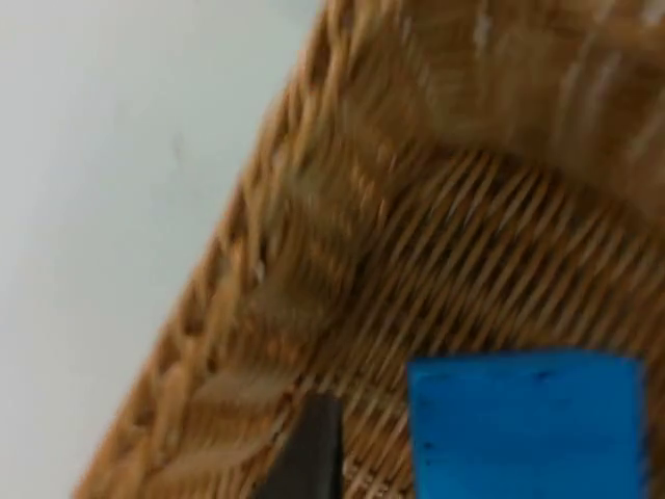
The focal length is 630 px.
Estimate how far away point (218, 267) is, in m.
0.156
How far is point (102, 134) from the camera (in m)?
0.216
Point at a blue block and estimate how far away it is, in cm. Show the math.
Pixel: (543, 425)
Opposite edges: (409, 424), (641, 424)
Span in the image = 641 - 409 = 232 px
True span ~ 5.3 cm
Depth = focal length * true span / span in the image = 630 * 5.3 / 232 = 14.4 cm
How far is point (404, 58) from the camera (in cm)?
16.2
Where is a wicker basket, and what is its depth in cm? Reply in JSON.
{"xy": [451, 191], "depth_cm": 20.3}
